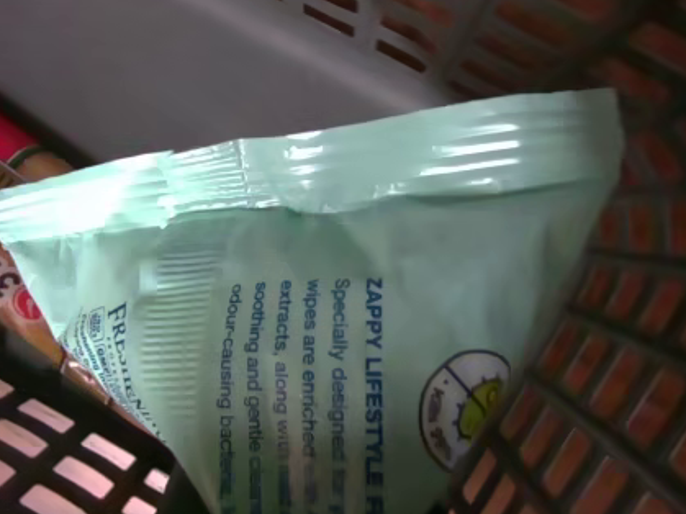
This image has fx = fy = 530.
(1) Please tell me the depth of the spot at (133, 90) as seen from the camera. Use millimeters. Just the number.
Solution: 271
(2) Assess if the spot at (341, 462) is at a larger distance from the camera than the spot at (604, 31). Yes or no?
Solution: no
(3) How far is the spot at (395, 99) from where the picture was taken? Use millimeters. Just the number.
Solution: 266
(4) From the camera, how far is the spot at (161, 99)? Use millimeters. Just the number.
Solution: 271
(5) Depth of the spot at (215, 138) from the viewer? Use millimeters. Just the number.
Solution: 271
